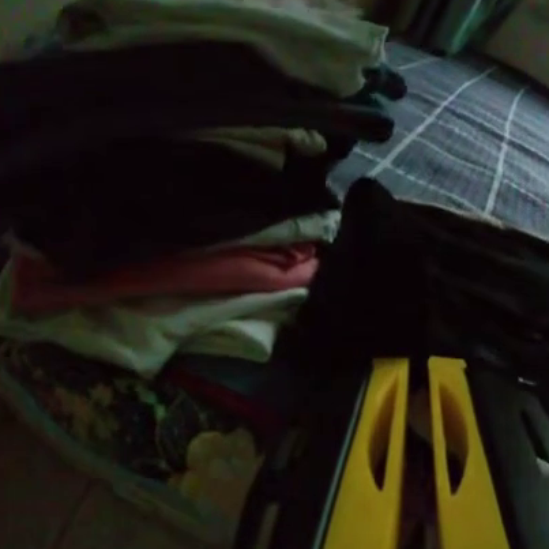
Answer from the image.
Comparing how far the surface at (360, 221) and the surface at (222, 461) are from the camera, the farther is the surface at (360, 221).
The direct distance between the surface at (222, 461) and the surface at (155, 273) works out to 20 cm.
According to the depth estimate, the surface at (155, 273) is 42 cm from the camera.
